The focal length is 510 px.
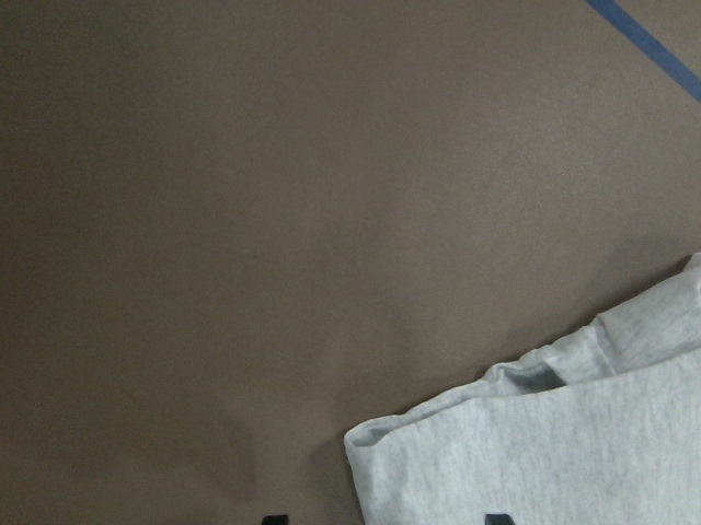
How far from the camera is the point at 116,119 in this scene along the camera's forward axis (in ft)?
0.553

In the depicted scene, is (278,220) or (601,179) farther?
(601,179)

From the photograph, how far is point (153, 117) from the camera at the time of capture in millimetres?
172

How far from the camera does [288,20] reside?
18.7 cm

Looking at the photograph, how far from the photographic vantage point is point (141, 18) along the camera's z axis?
173 millimetres

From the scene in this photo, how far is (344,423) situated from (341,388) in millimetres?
12

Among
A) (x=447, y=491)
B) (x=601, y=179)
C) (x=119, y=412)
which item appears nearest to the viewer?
(x=119, y=412)

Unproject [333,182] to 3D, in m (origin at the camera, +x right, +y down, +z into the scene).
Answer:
(-0.006, -0.031, 0.187)

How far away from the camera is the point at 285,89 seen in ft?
0.606

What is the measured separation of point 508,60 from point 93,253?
17.5 cm

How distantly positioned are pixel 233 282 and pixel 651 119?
0.644 ft

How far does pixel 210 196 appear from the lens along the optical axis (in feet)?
0.574

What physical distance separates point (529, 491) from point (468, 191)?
120 millimetres

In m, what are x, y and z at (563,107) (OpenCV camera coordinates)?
(0.090, -0.067, 0.217)

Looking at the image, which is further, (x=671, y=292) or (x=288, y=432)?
(x=671, y=292)

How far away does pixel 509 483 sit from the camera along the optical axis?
196 mm

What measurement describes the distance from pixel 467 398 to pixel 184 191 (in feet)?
0.417

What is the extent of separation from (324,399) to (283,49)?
0.418 feet

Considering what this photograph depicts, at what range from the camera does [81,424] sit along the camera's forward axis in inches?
6.26

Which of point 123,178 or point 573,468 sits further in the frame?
point 573,468

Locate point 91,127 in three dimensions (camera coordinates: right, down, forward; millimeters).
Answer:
(-85, -45, 166)

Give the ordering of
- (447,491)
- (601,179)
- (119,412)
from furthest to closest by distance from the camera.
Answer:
(601,179)
(447,491)
(119,412)

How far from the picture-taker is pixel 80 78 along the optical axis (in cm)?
16.6
